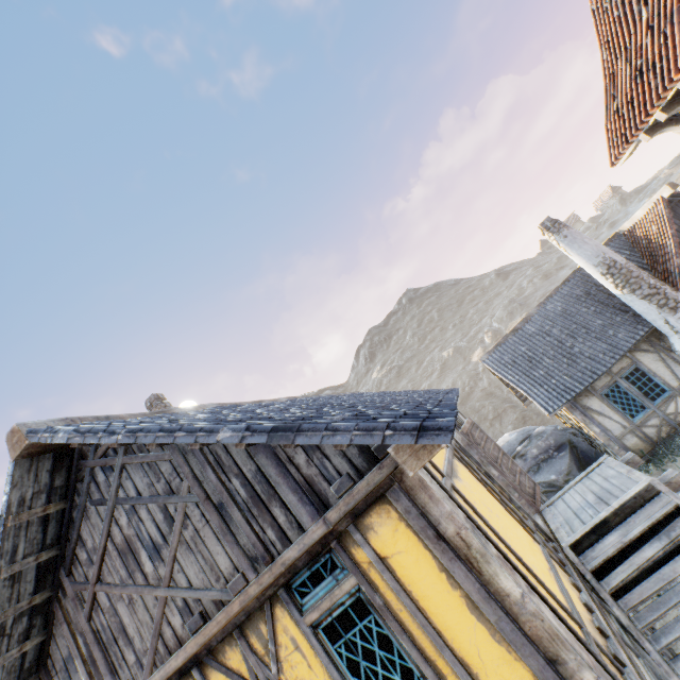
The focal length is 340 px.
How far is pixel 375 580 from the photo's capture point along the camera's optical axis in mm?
3264

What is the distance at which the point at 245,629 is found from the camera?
3637 mm

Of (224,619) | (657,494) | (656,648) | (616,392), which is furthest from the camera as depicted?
(616,392)

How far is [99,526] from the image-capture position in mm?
4129

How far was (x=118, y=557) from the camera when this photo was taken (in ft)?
13.1

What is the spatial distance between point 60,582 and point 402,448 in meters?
4.85

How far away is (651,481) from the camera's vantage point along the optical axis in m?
5.24

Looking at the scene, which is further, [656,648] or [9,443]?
[656,648]

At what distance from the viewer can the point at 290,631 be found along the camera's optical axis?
11.4 ft

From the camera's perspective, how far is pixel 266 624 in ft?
11.7

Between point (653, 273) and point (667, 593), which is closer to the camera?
point (667, 593)

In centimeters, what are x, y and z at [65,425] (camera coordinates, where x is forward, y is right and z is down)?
(415, -335, 104)

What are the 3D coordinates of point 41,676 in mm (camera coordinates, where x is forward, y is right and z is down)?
(4105, -3599, 4061)

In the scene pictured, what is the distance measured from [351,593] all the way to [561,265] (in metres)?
80.7

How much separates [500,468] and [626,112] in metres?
7.11

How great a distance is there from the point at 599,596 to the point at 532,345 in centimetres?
1068

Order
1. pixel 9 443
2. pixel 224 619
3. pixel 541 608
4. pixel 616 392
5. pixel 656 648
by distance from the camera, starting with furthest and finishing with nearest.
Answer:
pixel 616 392 > pixel 656 648 > pixel 9 443 > pixel 224 619 > pixel 541 608

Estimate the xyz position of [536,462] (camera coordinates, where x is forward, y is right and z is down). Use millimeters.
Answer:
(14023, 8085, 5062)

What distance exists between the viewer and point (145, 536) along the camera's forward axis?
12.8 ft

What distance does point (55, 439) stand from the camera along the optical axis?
3.58m

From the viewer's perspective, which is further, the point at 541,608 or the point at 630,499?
the point at 630,499

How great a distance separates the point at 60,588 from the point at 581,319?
1637 centimetres

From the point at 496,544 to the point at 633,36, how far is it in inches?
314
